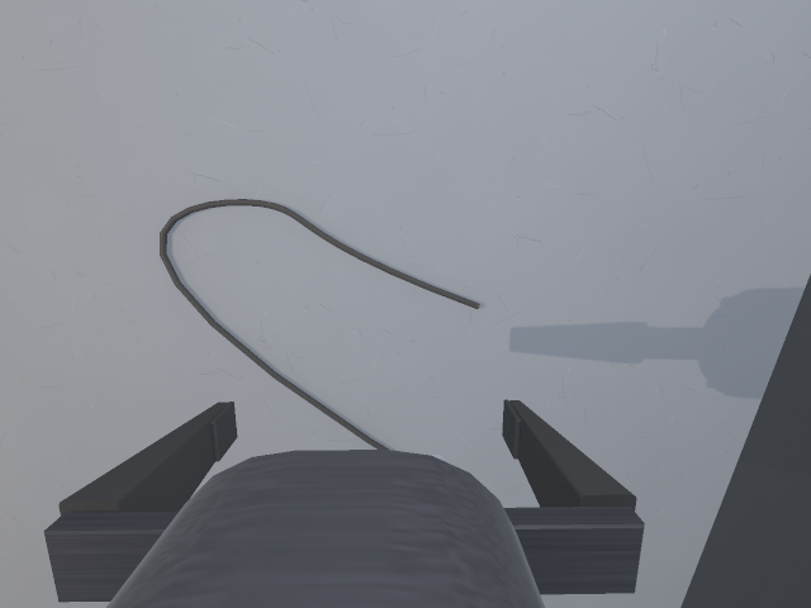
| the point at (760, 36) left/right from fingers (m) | 0.203 right |
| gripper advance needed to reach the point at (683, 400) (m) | 0.099 |
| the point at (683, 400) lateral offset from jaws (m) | 0.190 right |
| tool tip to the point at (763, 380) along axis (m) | 0.097 |
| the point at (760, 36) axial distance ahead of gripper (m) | 0.101 |
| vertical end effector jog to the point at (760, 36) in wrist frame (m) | 0.166 up |
